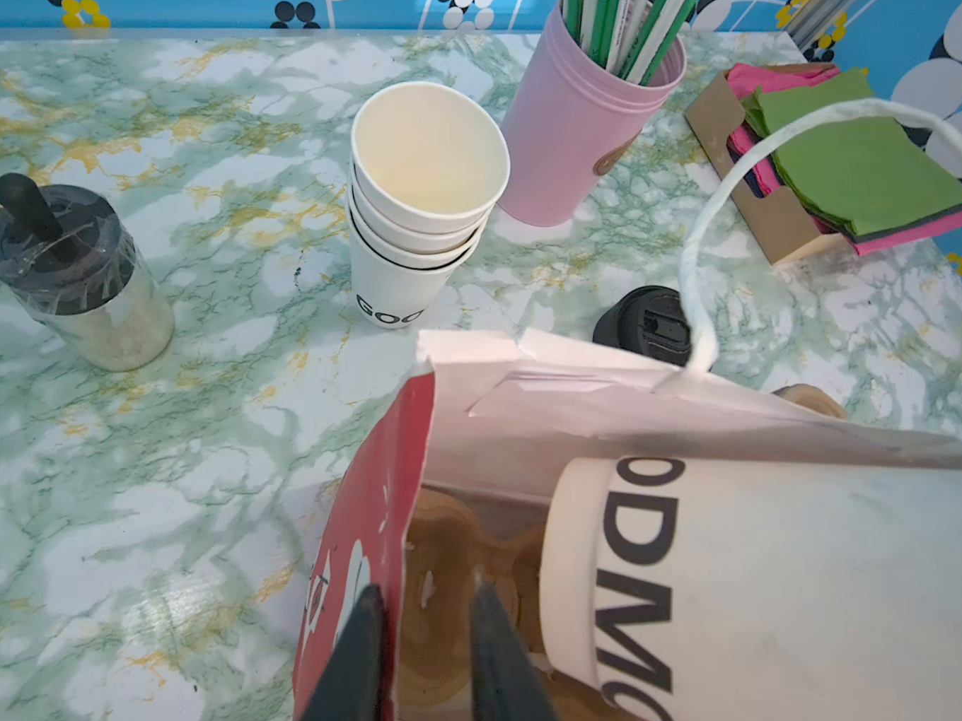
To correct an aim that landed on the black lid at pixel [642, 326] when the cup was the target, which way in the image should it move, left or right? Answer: Left.
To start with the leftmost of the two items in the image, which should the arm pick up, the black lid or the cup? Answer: The cup.
